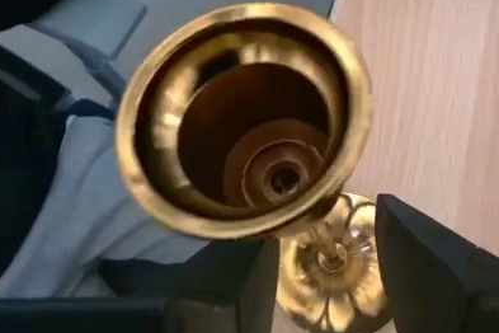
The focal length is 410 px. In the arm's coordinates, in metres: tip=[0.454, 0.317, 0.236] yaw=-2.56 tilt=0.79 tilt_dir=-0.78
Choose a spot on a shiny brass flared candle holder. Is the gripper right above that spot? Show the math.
Shiny brass flared candle holder: at (252, 134)
Going straight down, the gripper lands at: (353, 254)
Offset right in the picture ≈ -0.019 m
Offset up in the picture ≈ 0.018 m
Picture right, in the arm's axes = (cos(yaw), sin(yaw)) = (cos(-2.56), sin(-2.56)) = (-0.836, -0.549)
Picture up, in the arm's axes = (-sin(yaw), cos(yaw)) = (0.549, -0.836)
Move = offset right × picture right + offset up × picture up = -0.019 × (-0.836, -0.549) + 0.018 × (0.549, -0.836) = (0.026, -0.005) m
Goal = tip + move = (0.454, 0.317) + (0.026, -0.005) = (0.480, 0.312) m
Length of the move = √(0.026² + (-0.005)²) = 0.026 m
Lined up (within 0.02 m)? 0.026 ≥ 0.02, so no
